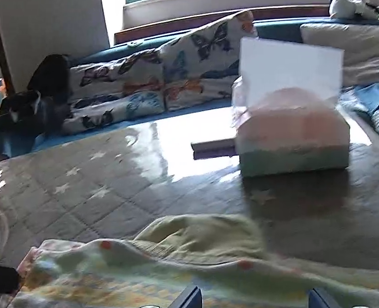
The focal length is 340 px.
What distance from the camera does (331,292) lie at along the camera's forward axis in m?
0.172

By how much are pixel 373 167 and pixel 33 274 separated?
0.350m

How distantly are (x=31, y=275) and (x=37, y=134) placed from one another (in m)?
1.586

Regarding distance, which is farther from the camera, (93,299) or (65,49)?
(65,49)

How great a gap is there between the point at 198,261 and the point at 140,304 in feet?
0.174

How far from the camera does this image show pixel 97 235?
0.317 metres

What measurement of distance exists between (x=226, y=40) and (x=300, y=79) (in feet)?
5.131

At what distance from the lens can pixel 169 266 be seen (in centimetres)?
22.3

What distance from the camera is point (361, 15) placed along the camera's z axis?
182.0cm

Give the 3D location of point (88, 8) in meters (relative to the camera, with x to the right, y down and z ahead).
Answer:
(-0.681, -0.950, 1.962)

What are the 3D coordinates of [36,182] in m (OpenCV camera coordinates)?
(-0.237, 0.034, 0.478)

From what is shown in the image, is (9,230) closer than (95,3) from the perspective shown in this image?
Yes

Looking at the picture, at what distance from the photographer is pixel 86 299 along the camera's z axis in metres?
0.210

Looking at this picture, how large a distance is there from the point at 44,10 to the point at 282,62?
2.120 metres

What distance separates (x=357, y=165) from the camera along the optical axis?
33.3 centimetres

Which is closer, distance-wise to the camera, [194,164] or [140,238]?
[140,238]

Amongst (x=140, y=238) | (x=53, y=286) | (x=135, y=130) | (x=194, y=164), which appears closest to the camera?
(x=53, y=286)

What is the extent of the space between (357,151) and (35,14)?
2.244m

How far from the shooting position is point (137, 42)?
202.2 cm

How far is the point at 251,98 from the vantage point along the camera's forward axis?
1.177ft

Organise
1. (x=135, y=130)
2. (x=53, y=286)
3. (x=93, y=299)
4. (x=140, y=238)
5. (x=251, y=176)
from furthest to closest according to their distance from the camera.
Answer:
(x=135, y=130), (x=251, y=176), (x=140, y=238), (x=53, y=286), (x=93, y=299)

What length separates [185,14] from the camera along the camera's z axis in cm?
249.1

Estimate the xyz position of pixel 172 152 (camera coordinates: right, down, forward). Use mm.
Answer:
(-23, -2, 455)
